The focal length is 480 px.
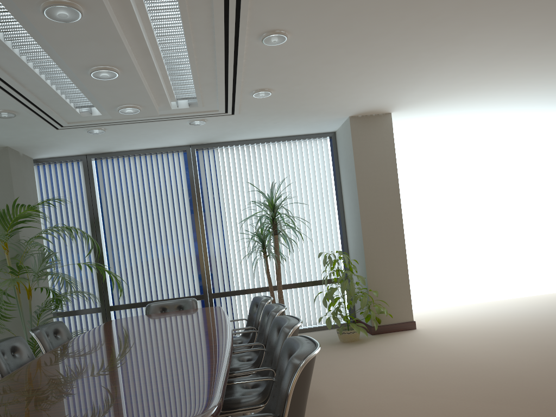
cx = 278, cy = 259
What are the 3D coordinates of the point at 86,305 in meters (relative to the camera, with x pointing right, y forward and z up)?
(-2.88, 7.19, -0.69)

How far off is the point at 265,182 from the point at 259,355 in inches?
159

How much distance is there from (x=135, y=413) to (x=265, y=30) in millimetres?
2975

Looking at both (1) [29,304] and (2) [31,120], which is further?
(1) [29,304]

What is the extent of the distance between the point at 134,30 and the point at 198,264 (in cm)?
446

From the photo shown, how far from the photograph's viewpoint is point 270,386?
3.08 m

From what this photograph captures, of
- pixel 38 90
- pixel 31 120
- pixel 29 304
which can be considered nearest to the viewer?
pixel 38 90

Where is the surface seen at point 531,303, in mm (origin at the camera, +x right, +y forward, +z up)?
(4089, 7730, -707)

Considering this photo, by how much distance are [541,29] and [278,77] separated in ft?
7.94

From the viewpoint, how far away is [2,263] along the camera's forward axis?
6.13 metres

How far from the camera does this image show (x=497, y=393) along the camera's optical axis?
385cm

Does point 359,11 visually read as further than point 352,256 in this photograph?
No

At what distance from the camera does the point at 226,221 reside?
7364 millimetres

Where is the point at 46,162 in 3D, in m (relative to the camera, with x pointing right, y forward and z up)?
(-3.37, 6.98, 1.42)

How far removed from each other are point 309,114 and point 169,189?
96.7 inches

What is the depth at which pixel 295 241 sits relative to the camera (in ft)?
24.6

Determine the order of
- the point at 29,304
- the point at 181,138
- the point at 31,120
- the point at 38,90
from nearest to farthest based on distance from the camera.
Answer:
the point at 38,90, the point at 31,120, the point at 29,304, the point at 181,138

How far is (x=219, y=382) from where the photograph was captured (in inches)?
92.5

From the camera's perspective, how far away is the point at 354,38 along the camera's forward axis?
4023 millimetres

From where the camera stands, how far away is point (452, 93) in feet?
19.7

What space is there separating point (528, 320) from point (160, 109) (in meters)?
5.41

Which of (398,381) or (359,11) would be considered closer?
(359,11)

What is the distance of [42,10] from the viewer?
2.67 metres
